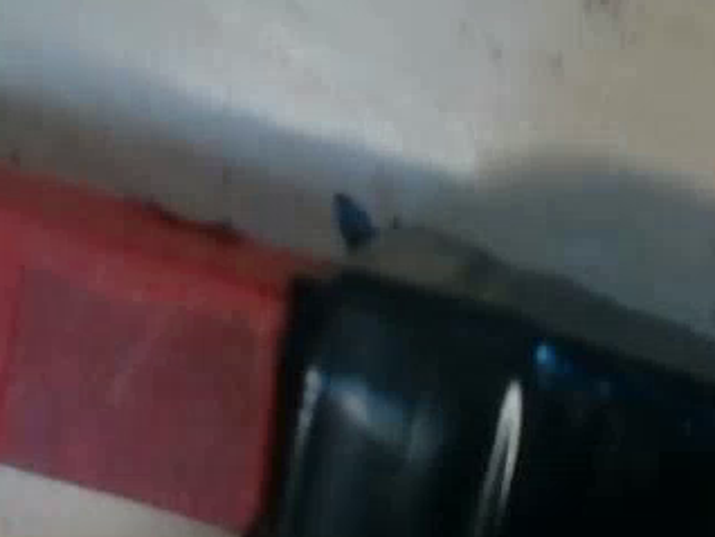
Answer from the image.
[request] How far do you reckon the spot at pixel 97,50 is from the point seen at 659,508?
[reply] 6.4 cm
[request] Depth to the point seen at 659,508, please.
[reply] 8.7 cm
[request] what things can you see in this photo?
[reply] there's a red object, a shiny black object, a small dark blue pointed bit and a pale surface behind them.
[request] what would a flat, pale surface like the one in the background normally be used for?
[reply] it's normally used for resting things on.
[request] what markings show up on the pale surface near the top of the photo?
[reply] it has a few faint dark specks or smudges on it.
